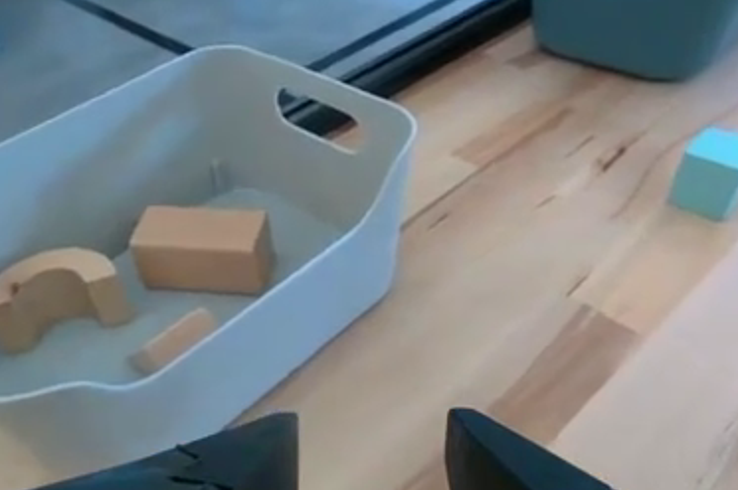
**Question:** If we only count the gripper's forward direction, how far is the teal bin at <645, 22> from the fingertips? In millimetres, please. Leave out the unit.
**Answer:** 334

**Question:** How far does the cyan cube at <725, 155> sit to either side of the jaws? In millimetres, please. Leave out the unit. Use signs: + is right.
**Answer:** +189

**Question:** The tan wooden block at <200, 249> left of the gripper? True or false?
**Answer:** True

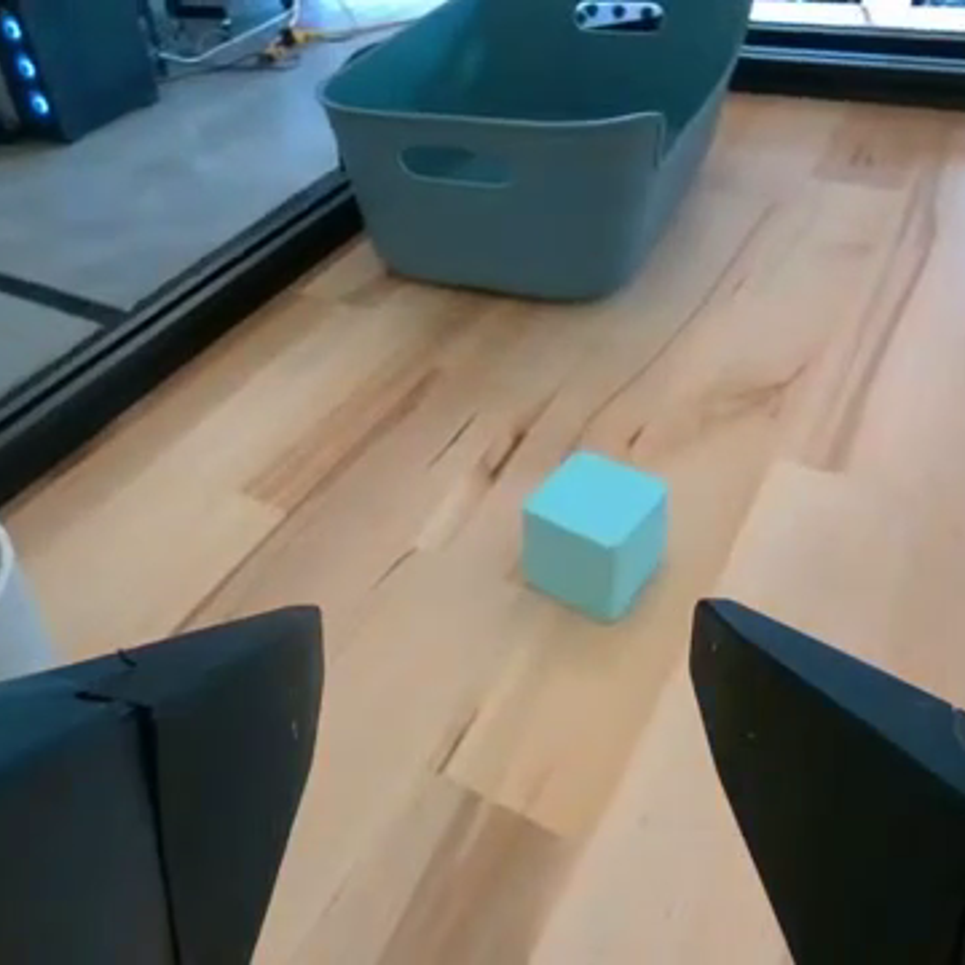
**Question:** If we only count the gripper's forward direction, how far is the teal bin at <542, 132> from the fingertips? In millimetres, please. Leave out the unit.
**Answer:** 228

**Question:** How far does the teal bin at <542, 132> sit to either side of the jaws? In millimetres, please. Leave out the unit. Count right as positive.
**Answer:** +30

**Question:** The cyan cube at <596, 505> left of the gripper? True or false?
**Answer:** False

